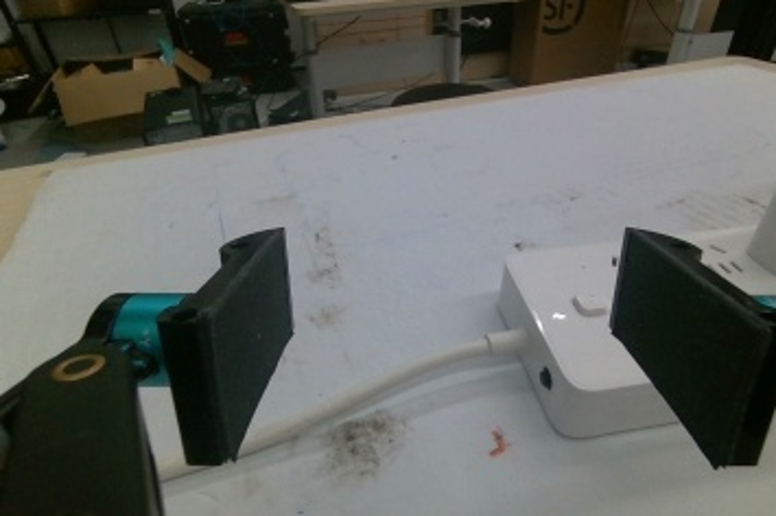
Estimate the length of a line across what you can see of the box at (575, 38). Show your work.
Real size ~ 57.4 cm
Opposite edges: (512, 38), (619, 38)
Size in pixels = 619 - 512 = 107 px
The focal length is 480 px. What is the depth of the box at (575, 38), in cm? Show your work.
Distance = focal length * real size / size in pixels = 480 * 57.4 / 107 = 257.5 cm
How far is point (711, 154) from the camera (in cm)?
39.6
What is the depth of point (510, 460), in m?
0.18
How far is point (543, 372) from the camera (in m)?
0.20
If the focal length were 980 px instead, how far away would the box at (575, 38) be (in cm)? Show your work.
Distance = focal length * real size / size in pixels = 980 * 57.4 / 107 = 525.7 cm
